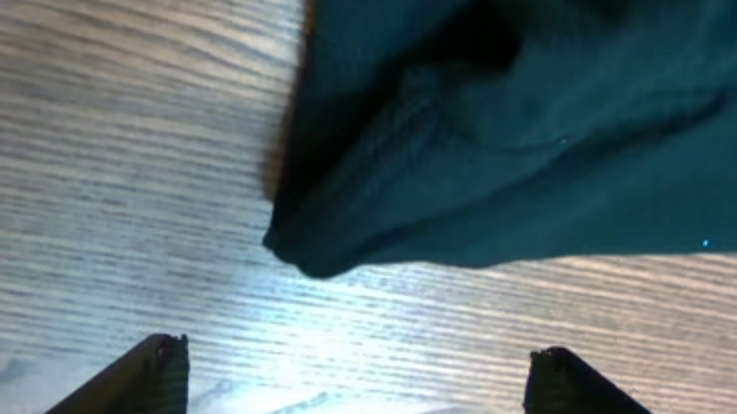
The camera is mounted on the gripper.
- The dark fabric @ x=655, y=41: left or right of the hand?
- right
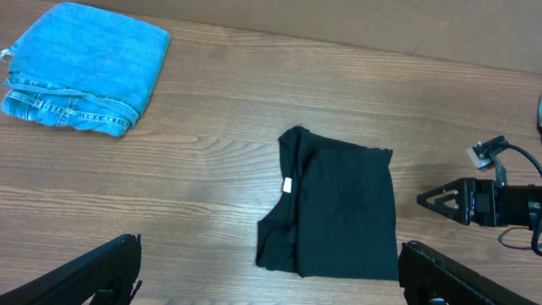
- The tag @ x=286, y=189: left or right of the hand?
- right
